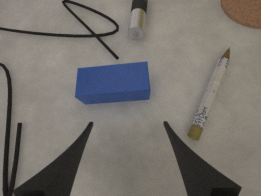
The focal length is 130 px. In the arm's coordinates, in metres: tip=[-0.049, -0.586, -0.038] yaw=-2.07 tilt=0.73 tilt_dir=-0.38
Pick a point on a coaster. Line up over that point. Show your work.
Coaster: pixel (243, 11)
Spot straight below the gripper: (130, 124)
Gap right in the picture ≈ 0.147 m
Gap up in the picture ≈ 0.138 m
Picture right, in the arm's axes = (cos(yaw), sin(yaw)) = (cos(-2.07), sin(-2.07)) = (-0.479, -0.878)
Picture up, in the arm's axes = (-sin(yaw), cos(yaw)) = (0.878, -0.479)
Move = gap right · picture right + gap up · picture up = 0.147 · (-0.479, -0.878) + 0.138 · (0.878, -0.479) = (0.051, -0.195) m
Target = tip + move = (-0.049, -0.586) + (0.051, -0.195) = (0.002, -0.781) m
Length of the move = √(0.051² + (-0.195)²) = 0.202 m
Lined up before the move (within 0.02 m)? 0.202 ≥ 0.02, so no
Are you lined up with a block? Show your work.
Block: pixel (113, 83)
Spot straight below the gripper: (130, 124)
Gap right in the picture ≈ -0.013 m
Gap up in the picture ≈ 0.036 m
Picture right, in the arm's axes = (cos(yaw), sin(yaw)) = (cos(-2.07), sin(-2.07)) = (-0.479, -0.878)
Picture up, in the arm's axes = (-sin(yaw), cos(yaw)) = (0.878, -0.479)
Move = gap right · picture right + gap up · picture up = -0.013 · (-0.479, -0.878) + 0.036 · (0.878, -0.479) = (0.038, -0.006) m
Target = tip + move = (-0.049, -0.586) + (0.038, -0.006) = (-0.011, -0.592) m
Length of the move = √(0.038² + (-0.006)²) = 0.038 m
Lined up (within 0.02 m)? 0.038 ≥ 0.02, so no
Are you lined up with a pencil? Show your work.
Pencil: pixel (209, 97)
Spot straight below the gripper: (130, 124)
Gap right in the picture ≈ 0.080 m
Gap up in the picture ≈ 0.023 m
Picture right, in the arm's axes = (cos(yaw), sin(yaw)) = (cos(-2.07), sin(-2.07)) = (-0.479, -0.878)
Picture up, in the arm's axes = (-sin(yaw), cos(yaw)) = (0.878, -0.479)
Move = gap right · picture right + gap up · picture up = 0.080 · (-0.479, -0.878) + 0.023 · (0.878, -0.479) = (-0.018, -0.081) m
Target = tip + move = (-0.049, -0.586) + (-0.018, -0.081) = (-0.067, -0.667) m
Length of the move = √((-0.018)² + (-0.081)²) = 0.083 m
Lined up (within 0.02 m)? 0.083 ≥ 0.02, so no
